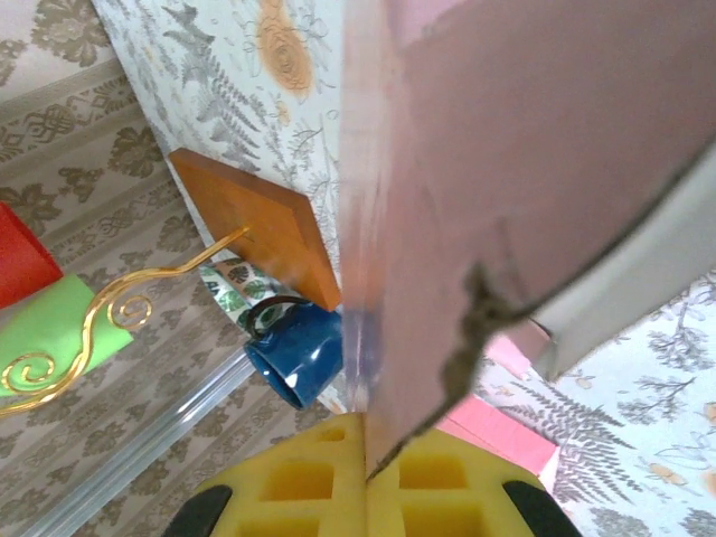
**Out of the point at <204, 422> and the point at <596, 310>, which one is the farther away? Answer in a sentence.**
I think the point at <204, 422>.

**Give the depth of the point at <584, 358> relative to the camera. I need it in cm. Tell me briefly.**
23.3 centimeters, roughly.

**Looking from the camera, how much further away is the point at <274, 279> than the point at <622, 460> (cm)? Tell me briefly.**
Something like 20.8 centimeters.

**Need the closer of the point at <480, 458> and the point at <285, 293> to the camera. Tell me briefly.**
Closer: the point at <480, 458>

